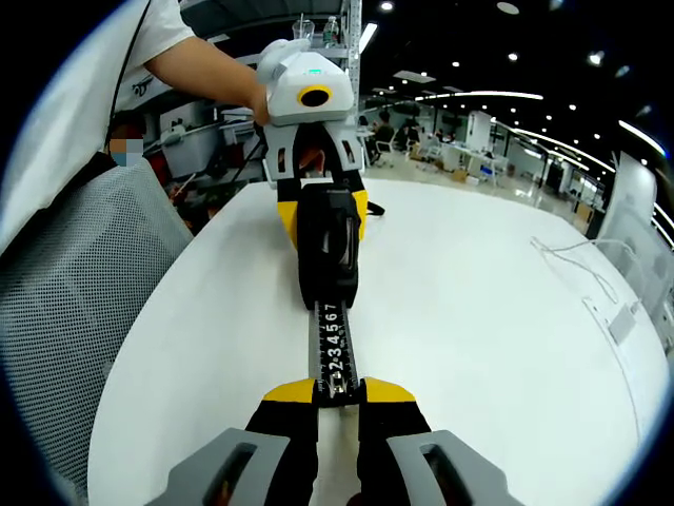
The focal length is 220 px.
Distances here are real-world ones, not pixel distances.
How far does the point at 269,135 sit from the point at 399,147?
532.8 cm

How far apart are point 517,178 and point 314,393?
626.3 cm

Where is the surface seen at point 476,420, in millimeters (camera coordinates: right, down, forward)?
(86, 96, 97)

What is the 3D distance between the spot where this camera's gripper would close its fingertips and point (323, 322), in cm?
3.9

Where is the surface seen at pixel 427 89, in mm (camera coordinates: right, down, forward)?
(2132, -4388, 3840)

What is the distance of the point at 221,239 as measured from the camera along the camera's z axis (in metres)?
0.28

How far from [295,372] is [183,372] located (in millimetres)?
86

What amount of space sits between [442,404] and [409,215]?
11.12 inches

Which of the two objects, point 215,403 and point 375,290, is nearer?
point 215,403

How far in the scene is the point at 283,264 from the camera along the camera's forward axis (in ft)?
0.76

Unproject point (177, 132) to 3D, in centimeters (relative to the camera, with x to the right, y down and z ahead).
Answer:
(-89.7, -75.1, 81.3)

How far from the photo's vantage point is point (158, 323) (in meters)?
0.15

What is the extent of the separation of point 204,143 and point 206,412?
134.7 cm

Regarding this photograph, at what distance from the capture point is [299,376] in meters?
0.13

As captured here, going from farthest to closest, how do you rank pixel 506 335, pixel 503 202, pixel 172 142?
pixel 172 142
pixel 503 202
pixel 506 335

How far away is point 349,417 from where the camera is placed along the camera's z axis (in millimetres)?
107

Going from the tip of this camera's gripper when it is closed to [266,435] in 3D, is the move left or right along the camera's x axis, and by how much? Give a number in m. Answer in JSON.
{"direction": "left", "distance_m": 0.026}

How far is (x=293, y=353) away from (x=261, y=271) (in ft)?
0.34

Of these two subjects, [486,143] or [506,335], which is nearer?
[506,335]

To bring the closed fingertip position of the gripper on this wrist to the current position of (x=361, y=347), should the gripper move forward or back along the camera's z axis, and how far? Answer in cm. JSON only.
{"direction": "forward", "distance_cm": 2.3}

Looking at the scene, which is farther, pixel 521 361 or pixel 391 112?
pixel 391 112

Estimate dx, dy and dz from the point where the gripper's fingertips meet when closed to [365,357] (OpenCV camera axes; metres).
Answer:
(0.013, -0.002, 0.016)

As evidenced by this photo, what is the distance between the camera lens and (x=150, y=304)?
16.9 cm

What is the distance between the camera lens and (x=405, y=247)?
0.25m

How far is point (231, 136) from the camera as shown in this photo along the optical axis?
1004 mm

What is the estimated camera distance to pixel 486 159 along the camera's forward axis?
3.20 metres

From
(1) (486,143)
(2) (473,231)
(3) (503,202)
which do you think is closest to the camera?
(2) (473,231)
